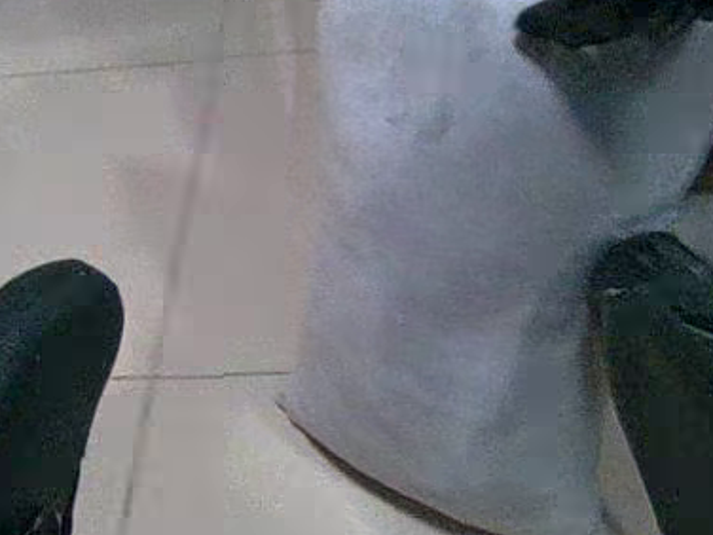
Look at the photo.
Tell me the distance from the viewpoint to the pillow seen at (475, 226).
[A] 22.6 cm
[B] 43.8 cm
B
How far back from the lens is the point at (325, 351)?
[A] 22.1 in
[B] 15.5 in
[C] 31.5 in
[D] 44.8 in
A
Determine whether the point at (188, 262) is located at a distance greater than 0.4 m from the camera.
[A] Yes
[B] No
A
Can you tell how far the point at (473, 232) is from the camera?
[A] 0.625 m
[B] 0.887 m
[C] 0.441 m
C
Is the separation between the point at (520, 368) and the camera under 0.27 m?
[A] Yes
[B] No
B
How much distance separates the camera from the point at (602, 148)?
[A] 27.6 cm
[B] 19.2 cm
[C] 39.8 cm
C
